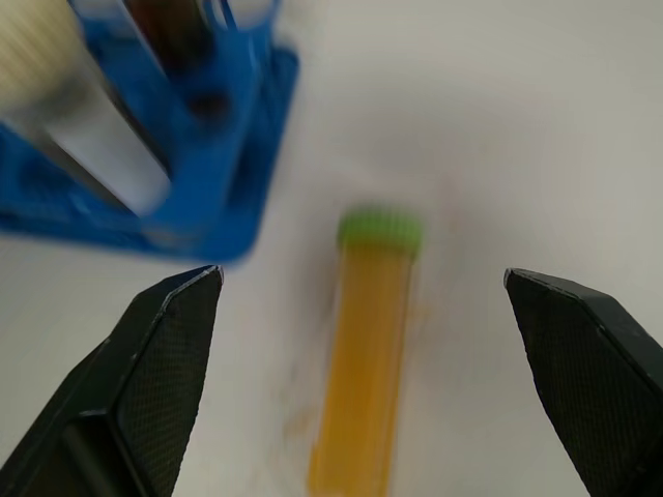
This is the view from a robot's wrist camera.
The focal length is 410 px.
Pixel (251, 65) nearer to the lens than pixel (618, 396)? Yes or no?
No
how about pixel (570, 445), is it farther than 35 mm from the camera
Yes or no?
Yes
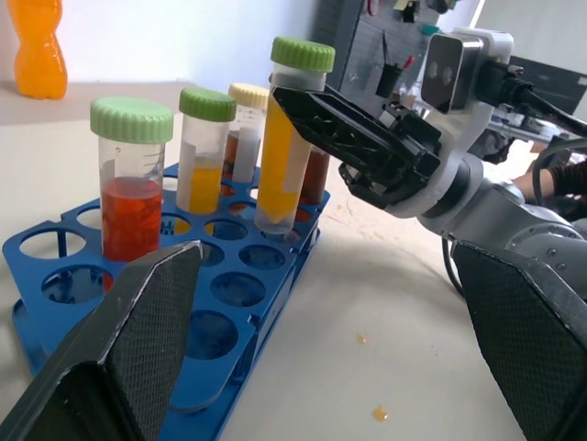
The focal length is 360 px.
Pixel (354, 316) nearer to the lens than pixel (507, 289)? Yes or no?
No
how about pixel (460, 58), is it farther than 300 mm from the camera
Yes or no?
No
